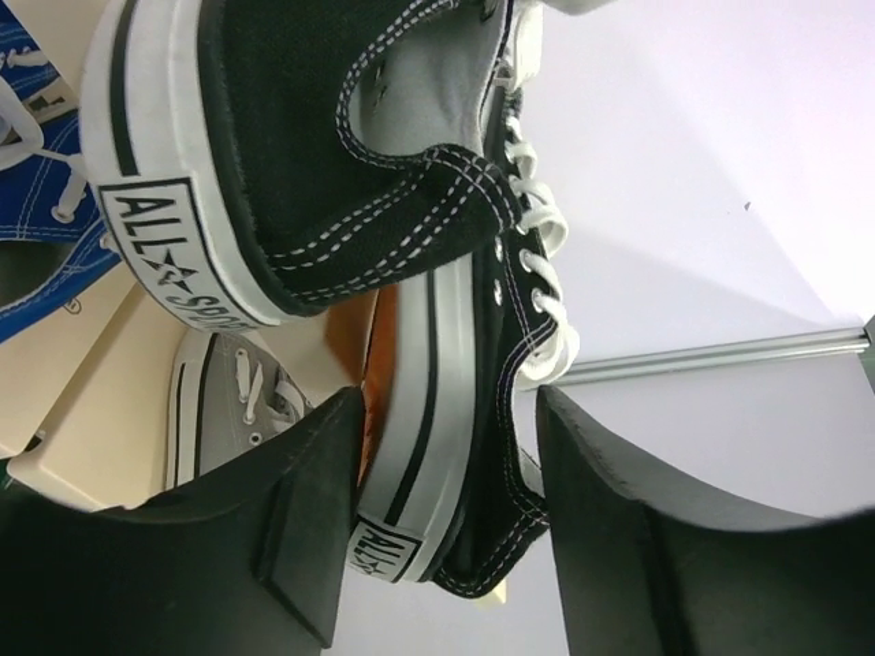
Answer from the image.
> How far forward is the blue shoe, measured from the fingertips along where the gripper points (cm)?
10.1cm
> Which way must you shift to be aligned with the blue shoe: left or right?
left
